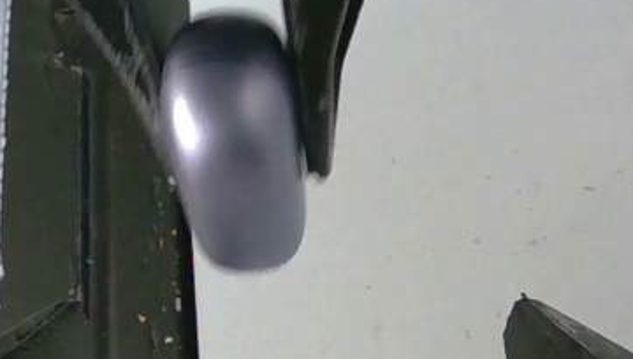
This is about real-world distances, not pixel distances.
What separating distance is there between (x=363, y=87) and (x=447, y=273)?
12.1 cm

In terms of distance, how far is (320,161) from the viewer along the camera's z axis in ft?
0.590

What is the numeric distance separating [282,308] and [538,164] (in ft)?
0.514

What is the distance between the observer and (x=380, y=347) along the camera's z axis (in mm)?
389

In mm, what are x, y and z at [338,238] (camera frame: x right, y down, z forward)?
(12, 33, 415)

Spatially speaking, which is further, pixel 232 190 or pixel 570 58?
pixel 570 58

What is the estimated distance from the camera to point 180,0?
0.590ft

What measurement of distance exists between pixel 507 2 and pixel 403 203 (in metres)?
0.132

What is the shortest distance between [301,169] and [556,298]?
9.94 inches

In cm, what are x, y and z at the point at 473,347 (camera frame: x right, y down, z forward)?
(7.9, 8.5, 37.7)

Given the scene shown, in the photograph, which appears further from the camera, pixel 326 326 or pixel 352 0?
pixel 326 326

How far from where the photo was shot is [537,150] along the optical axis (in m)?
0.405

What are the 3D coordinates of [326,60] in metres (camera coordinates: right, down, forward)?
(0.002, -0.024, 0.157)

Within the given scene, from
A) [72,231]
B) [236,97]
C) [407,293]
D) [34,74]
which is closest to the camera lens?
[236,97]

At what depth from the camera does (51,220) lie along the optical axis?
0.460 m

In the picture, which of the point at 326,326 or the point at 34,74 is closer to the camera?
the point at 326,326

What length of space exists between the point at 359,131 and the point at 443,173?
2.16 inches

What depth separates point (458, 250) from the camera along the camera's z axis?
15.62 inches

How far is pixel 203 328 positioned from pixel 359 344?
8.9cm

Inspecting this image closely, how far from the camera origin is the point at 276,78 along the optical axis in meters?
0.153

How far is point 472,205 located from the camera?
404 millimetres

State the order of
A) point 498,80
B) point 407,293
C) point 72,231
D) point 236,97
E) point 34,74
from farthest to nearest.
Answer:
1. point 34,74
2. point 72,231
3. point 498,80
4. point 407,293
5. point 236,97

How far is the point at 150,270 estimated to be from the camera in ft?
1.425
